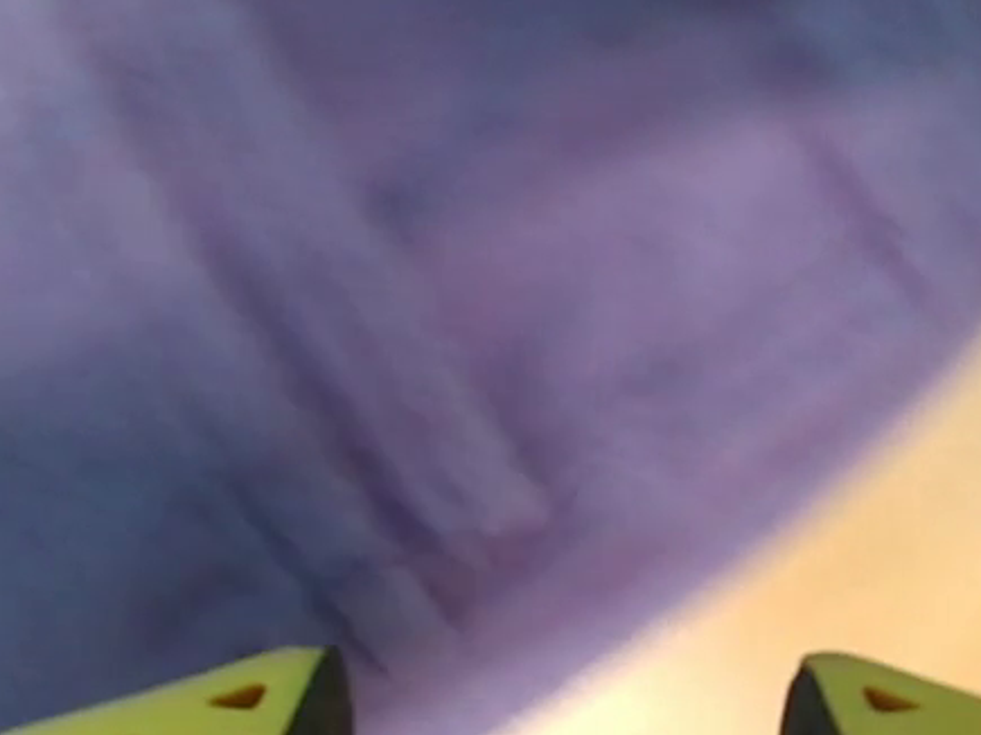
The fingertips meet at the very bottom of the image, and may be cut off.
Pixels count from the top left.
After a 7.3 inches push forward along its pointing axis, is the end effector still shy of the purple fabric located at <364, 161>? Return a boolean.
false

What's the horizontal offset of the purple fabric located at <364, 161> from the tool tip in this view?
Should be 1.6 inches left.

